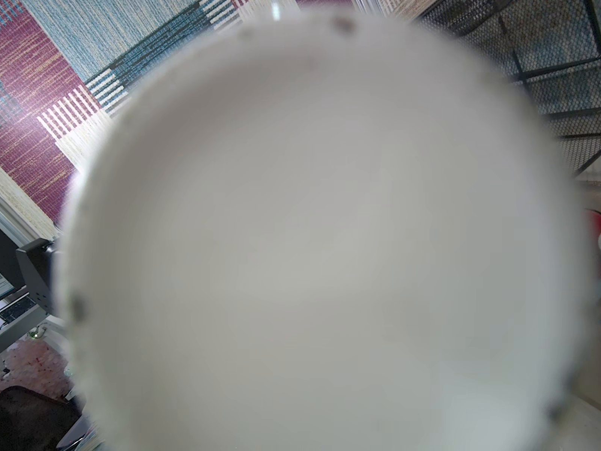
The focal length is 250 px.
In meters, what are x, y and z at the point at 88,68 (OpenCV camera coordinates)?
(-0.499, -0.345, 0.575)

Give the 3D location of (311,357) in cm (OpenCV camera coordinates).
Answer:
(0.2, 3.0, 6.1)

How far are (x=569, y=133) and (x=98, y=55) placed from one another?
96.6 centimetres

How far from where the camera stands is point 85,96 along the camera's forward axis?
0.587m

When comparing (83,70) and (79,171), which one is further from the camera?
(79,171)

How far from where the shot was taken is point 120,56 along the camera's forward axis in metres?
0.584

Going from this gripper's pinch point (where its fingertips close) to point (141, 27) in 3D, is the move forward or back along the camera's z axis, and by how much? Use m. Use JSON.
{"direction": "forward", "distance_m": 0.485}

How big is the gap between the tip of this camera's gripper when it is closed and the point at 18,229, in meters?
0.848

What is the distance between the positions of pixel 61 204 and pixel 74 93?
25.7cm

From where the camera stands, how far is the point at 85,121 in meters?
0.597

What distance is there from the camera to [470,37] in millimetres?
456

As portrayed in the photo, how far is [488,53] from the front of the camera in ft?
1.481

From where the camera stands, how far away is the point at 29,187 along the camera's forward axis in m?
0.604

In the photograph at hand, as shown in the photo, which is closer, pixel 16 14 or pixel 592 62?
pixel 592 62

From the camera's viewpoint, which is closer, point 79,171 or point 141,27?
point 141,27

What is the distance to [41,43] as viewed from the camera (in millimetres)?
547

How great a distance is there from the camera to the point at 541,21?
0.384 m

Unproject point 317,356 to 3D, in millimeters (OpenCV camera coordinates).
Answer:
(4, 29, 61)

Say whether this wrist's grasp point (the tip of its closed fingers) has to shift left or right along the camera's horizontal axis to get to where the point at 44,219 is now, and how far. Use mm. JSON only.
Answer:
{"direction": "left", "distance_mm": 649}

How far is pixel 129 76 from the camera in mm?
596

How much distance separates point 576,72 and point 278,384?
601 millimetres

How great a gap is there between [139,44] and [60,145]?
30.0 cm

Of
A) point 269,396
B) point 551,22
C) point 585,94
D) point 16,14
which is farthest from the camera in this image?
point 16,14

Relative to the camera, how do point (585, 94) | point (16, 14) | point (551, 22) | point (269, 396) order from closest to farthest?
point (269, 396), point (551, 22), point (585, 94), point (16, 14)

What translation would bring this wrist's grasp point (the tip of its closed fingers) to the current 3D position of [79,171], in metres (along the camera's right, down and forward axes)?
(-0.552, -0.178, 0.524)

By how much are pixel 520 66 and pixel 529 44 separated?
0.112 feet

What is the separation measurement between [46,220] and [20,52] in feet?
1.182
